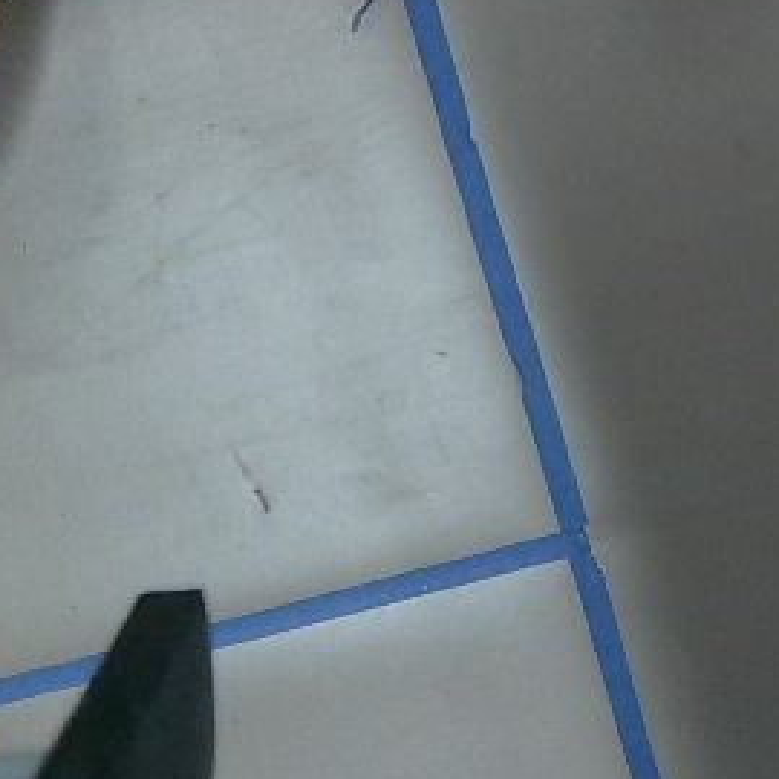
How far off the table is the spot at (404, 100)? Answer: 0.0cm.
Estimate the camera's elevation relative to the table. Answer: 42.0cm.
